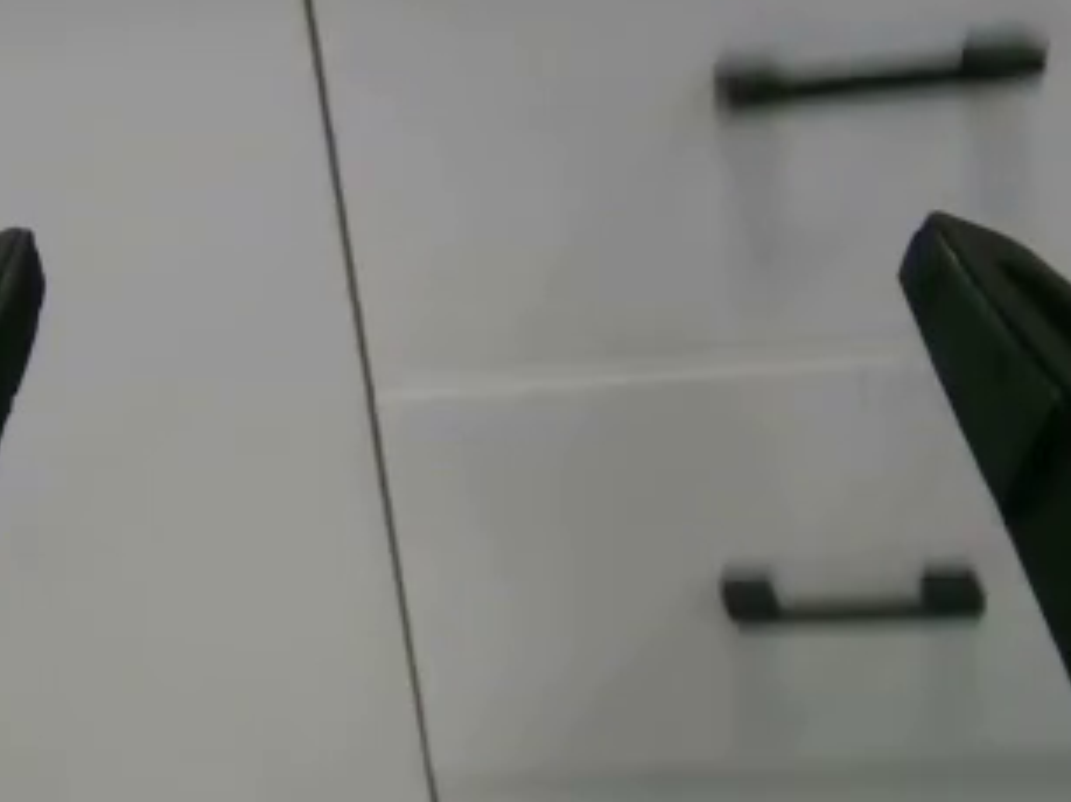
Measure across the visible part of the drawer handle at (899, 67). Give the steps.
Real span ≈ 10.7 cm
Edge pixels: (715, 87), (1046, 52)
Span in pixels = √((1046 - 715)² + (87 - 52)²) = 333 px
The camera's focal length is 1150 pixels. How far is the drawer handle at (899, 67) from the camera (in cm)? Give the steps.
Distance = focal length × real span / span in pixels = 1150 × 10.7 / 333 = 37.0 cm
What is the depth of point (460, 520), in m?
0.472
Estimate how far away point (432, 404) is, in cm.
45.0
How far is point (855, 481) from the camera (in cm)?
45.5
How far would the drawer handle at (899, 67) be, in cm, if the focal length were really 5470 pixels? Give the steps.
Distance = focal length × real span / span in pixels = 5470 × 10.7 / 333 = 175.8 cm
